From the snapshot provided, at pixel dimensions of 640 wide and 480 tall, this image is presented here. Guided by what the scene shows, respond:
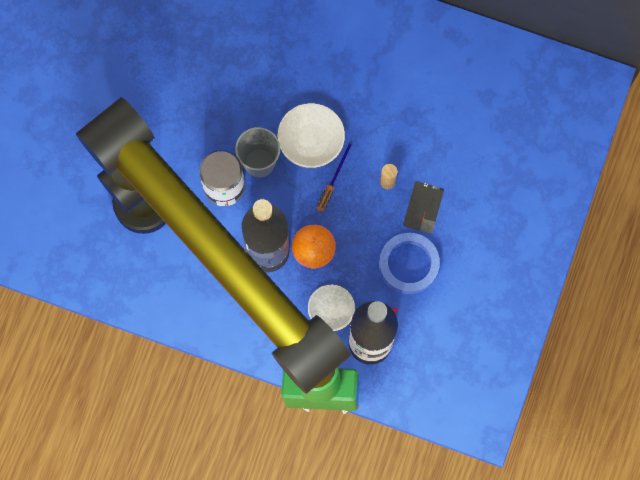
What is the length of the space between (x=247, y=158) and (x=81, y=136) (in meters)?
0.512

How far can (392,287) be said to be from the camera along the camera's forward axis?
266.8cm

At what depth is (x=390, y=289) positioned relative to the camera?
267.9 centimetres

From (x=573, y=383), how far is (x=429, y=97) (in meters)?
0.824

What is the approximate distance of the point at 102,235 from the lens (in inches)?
106.25

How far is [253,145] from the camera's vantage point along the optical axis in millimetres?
2713

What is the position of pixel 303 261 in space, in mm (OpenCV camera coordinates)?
(-28, 37, 2638)

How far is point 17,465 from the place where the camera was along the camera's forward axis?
321.0cm

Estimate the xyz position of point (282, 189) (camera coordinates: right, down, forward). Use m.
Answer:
(-0.067, -0.090, 2.720)

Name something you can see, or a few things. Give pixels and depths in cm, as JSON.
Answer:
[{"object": "bowl", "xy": [311, 135], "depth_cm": 273.9}, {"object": "bottle", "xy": [266, 235], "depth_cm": 247.6}]

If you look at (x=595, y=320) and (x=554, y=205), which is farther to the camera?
(x=595, y=320)

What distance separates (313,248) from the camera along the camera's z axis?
8.610 feet

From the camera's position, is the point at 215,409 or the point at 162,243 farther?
the point at 215,409

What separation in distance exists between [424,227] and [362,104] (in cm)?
25.3

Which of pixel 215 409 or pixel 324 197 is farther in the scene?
pixel 215 409

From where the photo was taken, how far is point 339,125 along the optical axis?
2716 mm

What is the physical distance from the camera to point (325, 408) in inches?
96.16

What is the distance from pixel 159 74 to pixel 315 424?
0.878 meters
